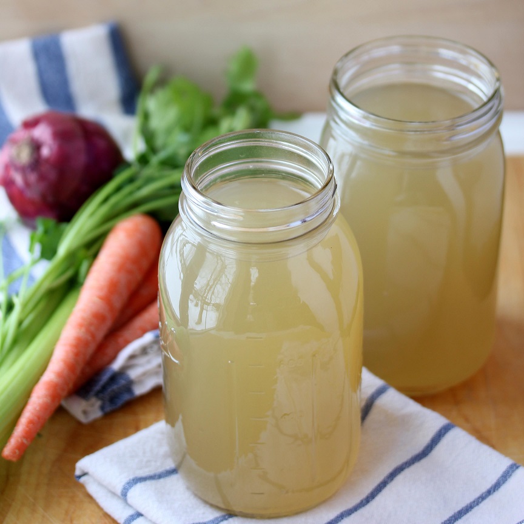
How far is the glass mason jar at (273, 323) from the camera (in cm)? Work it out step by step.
Opposite edges: (263, 129), (263, 518)
Physical size ≈ 18.5 cm
Apparent size = 518 − 129 = 389 px
Focal length ≈ 1210 px
Distance = focal length × physical size ÷ apparent size = 1210 × 18.5 ÷ 389 = 57.5 cm
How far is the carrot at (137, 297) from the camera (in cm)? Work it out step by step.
Opposite edges: (157, 263), (111, 331)
Physical size ≈ 5.3 cm
Apparent size = √((157 − 111)² + (331 − 263)²) = 82 px
Distance = focal length × physical size ÷ apparent size = 1210 × 5.3 ÷ 82 = 78.2 cm
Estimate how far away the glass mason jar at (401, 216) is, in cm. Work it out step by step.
Opposite edges: (408, 35), (419, 394)
Physical size ≈ 19.4 cm
Apparent size = √((419 − 408)² + (394 − 35)²) = 359 px
Distance = focal length × physical size ÷ apparent size = 1210 × 19.4 ÷ 359 = 65.4 cm
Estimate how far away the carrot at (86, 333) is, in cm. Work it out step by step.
Opposite edges: (133, 216), (14, 461)
Physical size ≈ 16.3 cm
Apparent size = √((133 − 14)² + (461 − 216)²) = 272 px
Distance = focal length × physical size ÷ apparent size = 1210 × 16.3 ÷ 272 = 72.5 cm
